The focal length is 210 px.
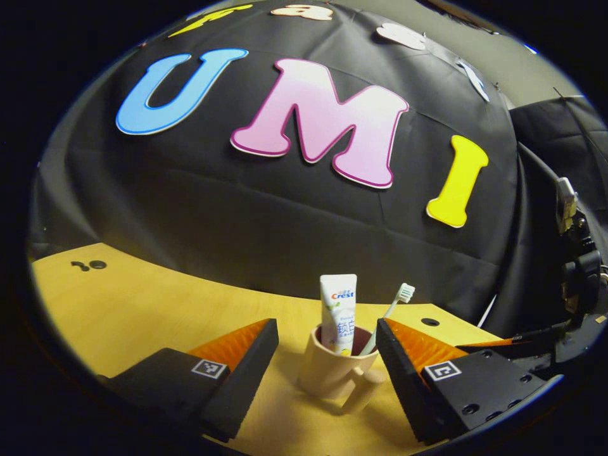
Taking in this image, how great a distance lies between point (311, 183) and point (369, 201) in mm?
137

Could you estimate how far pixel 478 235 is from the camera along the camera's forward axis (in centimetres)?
47.6

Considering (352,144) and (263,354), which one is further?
(352,144)

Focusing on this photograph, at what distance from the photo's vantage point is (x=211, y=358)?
80 millimetres

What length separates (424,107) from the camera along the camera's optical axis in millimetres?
391

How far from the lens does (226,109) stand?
333 millimetres

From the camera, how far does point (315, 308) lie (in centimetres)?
40.8

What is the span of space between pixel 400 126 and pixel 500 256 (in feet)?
2.299

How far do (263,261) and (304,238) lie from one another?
10.7cm

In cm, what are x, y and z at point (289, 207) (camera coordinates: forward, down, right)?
(41.0, -4.7, -3.1)

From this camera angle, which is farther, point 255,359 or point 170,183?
point 170,183

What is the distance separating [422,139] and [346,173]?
0.800 feet

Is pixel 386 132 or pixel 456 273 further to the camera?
pixel 456 273

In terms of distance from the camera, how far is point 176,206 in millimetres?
370

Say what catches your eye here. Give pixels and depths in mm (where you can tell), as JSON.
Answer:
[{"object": "tabletop", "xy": [134, 316]}, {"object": "cup", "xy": [337, 372], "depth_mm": 148}]

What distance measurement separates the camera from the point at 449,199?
44.0 centimetres

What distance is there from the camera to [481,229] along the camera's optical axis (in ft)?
1.552

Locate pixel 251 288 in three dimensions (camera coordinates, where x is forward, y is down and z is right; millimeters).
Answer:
(441, 157, -124)
